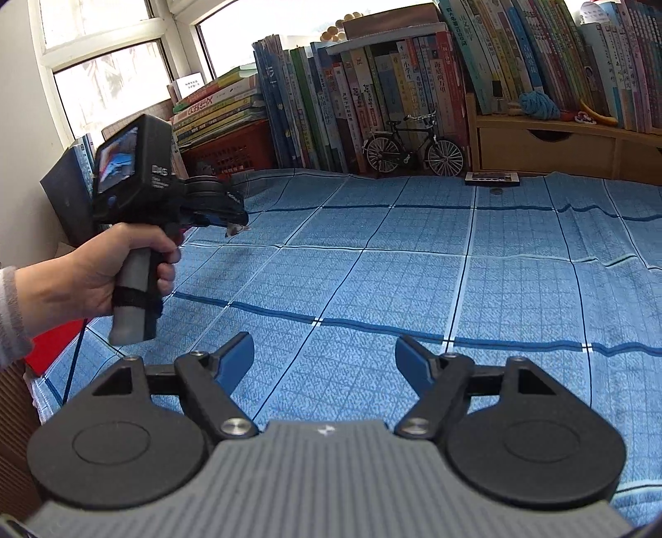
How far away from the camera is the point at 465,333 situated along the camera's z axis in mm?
202

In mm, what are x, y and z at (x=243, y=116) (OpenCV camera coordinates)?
(-152, -266, 498)

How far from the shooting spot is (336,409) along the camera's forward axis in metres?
0.182

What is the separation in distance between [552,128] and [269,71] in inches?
17.94

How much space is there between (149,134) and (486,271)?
11.69 inches

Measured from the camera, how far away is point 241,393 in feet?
0.685

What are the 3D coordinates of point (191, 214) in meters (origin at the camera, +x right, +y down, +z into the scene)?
(-0.123, -0.044, 0.256)

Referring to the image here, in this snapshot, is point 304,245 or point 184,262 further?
point 184,262

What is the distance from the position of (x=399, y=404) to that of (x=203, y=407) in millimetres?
143

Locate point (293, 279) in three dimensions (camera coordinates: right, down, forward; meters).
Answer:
(-0.035, 0.016, 0.313)

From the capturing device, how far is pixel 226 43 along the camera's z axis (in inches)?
27.33

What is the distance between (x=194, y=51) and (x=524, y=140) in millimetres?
883

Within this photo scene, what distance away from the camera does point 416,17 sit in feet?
1.127

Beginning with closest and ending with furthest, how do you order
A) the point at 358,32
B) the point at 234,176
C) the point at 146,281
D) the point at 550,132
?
1. the point at 146,281
2. the point at 550,132
3. the point at 358,32
4. the point at 234,176

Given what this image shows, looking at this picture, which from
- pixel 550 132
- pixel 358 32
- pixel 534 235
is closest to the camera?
pixel 534 235

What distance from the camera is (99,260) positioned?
0.175 meters

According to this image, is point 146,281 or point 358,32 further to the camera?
point 358,32

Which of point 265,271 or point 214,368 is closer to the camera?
point 214,368

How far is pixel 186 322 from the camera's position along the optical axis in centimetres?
30.0

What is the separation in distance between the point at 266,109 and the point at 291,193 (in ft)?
0.549

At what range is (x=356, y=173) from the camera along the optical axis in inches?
21.44

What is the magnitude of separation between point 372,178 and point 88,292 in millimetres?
440

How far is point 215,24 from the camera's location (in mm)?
653
